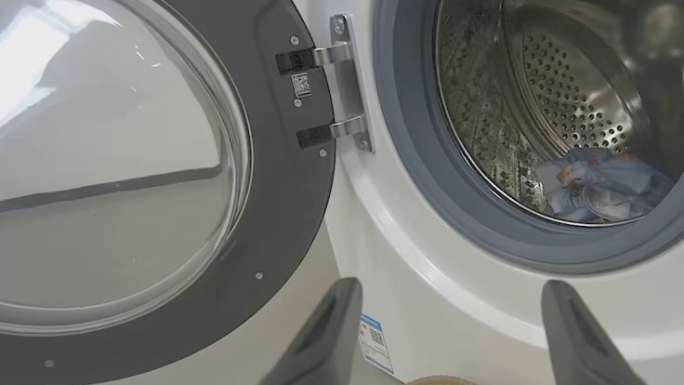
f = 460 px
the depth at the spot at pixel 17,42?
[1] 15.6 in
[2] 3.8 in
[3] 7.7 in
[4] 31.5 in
1
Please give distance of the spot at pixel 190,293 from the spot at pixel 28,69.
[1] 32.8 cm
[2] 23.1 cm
2
